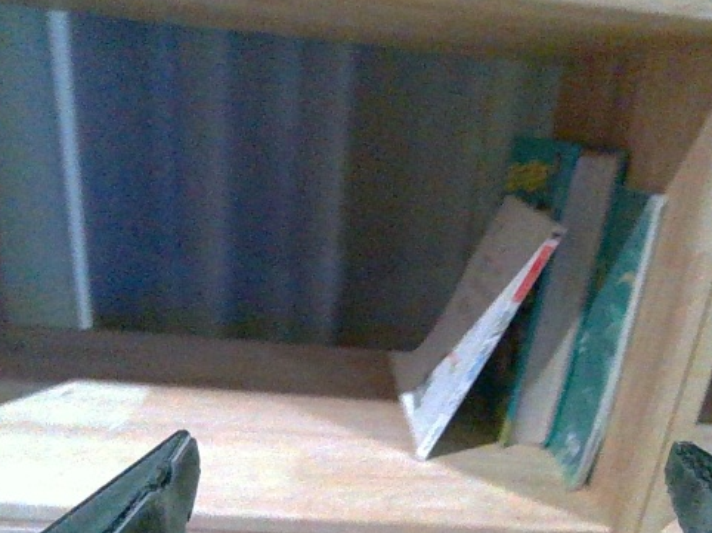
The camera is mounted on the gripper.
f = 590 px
gripper aperture needed for the white book located at 562,297?
Just about 3.6cm.
Please estimate the real-world length of the white book located at 562,297, taking its longest visible dimension.
It measures roughly 24.1cm.
